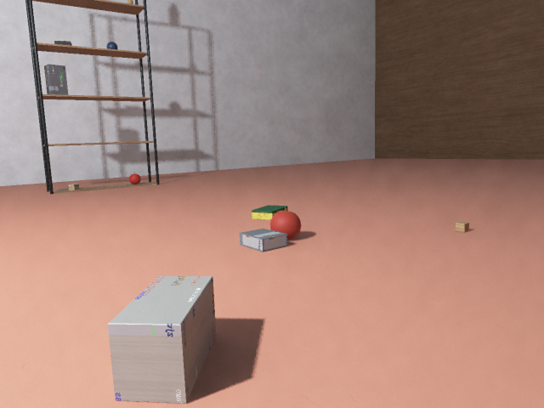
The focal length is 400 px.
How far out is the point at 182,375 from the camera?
34.5 centimetres

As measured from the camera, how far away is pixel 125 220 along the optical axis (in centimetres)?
126.5

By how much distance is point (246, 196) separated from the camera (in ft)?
5.773

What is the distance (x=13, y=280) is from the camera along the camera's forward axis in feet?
2.277

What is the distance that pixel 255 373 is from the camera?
1.297 feet

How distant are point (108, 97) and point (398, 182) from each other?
5.536ft

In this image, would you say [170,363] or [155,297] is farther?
[155,297]

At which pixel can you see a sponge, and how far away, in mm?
(267, 212), 1192 mm

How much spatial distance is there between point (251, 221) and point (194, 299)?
0.794 m

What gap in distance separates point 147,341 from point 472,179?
2.144 meters

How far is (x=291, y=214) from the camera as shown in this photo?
925 millimetres

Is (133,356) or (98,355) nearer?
(133,356)

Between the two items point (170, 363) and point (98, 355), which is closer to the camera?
point (170, 363)

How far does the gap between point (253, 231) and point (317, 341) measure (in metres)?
0.471

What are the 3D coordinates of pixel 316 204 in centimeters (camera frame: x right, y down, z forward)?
(16.1, 0.2, 147.5)

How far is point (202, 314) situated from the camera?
0.413m

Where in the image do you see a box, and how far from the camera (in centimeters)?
(263, 240), 84.0 centimeters

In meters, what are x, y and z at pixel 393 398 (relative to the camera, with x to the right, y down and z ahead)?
(0.105, 0.169, 0.356)

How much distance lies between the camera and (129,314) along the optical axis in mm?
360
